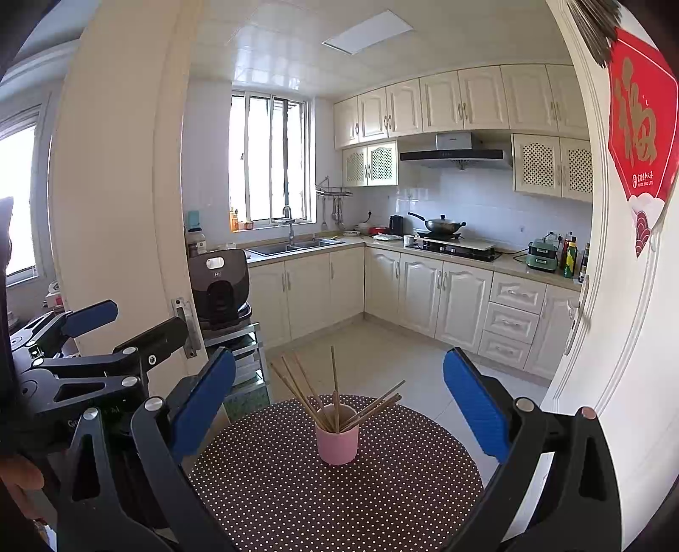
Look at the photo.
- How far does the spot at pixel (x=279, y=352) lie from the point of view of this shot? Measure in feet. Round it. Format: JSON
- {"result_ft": 6}
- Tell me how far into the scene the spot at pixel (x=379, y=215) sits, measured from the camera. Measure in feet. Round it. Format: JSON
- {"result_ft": 9}
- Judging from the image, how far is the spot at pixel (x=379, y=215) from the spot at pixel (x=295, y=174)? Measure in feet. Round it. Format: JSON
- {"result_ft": 3}
